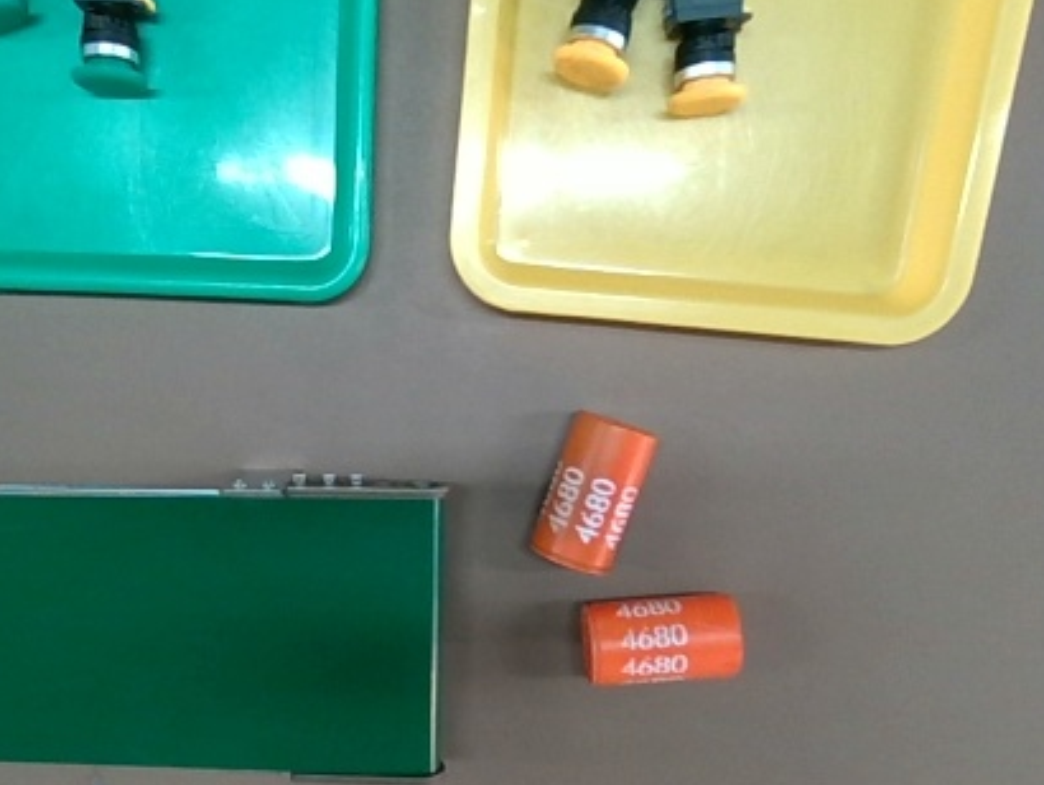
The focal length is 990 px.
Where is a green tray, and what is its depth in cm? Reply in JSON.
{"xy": [217, 187], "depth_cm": 53.3}
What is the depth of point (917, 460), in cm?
54.0
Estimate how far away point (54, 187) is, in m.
0.539
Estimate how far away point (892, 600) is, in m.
0.557
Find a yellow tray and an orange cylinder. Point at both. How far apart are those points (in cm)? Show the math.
Yellow tray: pixel (818, 212), depth ~ 51.8 cm
Orange cylinder: pixel (609, 457), depth ~ 52.2 cm
Gap in the image plane ~ 17.0 cm
Depth gap = 52.2 - 51.8 = 0.4 cm
Total distance = sqrt(gap in the image plane**2 + depth gap**2) = sqrt(17.0**2 + 0.4**2) = 17.0 cm
